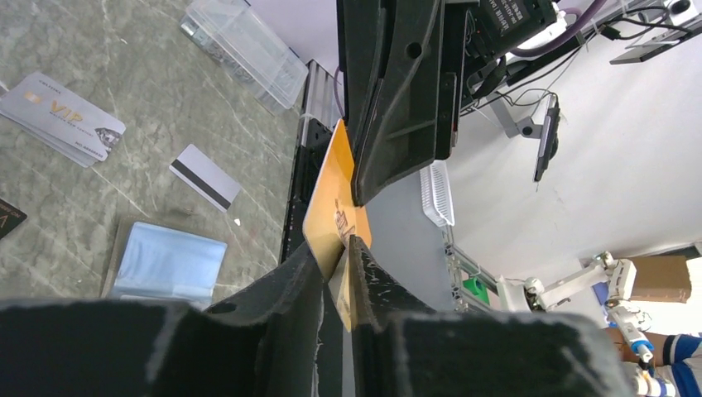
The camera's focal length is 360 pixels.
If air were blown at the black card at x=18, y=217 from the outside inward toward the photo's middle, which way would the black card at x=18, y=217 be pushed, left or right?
Right.

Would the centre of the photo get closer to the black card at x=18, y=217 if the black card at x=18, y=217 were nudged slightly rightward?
Yes.

